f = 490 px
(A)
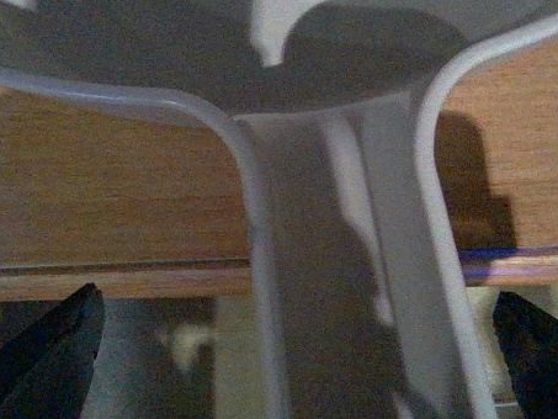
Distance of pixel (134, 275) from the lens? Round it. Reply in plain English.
The depth is 14 centimeters.
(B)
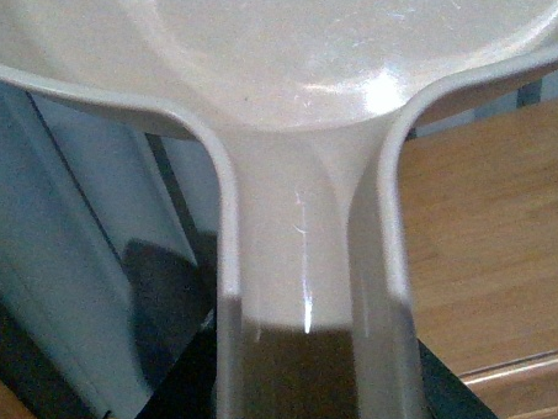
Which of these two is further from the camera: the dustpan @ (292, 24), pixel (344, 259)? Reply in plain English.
Farther: the dustpan @ (292, 24)
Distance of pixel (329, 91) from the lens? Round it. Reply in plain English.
Approximately 15 centimeters.
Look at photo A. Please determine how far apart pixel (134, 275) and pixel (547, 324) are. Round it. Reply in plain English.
Looks like 11 centimeters.
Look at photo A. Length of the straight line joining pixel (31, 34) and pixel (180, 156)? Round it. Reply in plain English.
Approximately 6 centimeters.
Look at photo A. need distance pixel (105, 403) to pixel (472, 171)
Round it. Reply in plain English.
Best guess: 66 centimeters.
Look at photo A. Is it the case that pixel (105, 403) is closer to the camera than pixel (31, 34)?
No.
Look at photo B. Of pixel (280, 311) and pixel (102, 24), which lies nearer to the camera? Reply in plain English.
Pixel (280, 311), I think.
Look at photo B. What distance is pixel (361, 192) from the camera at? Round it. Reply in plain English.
It's about 9 centimeters away.
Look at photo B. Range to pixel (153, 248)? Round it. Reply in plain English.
77 centimeters from the camera.
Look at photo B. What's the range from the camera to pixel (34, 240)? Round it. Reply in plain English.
Estimated at 73 centimeters.
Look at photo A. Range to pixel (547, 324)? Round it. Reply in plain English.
Maybe 9 centimeters.
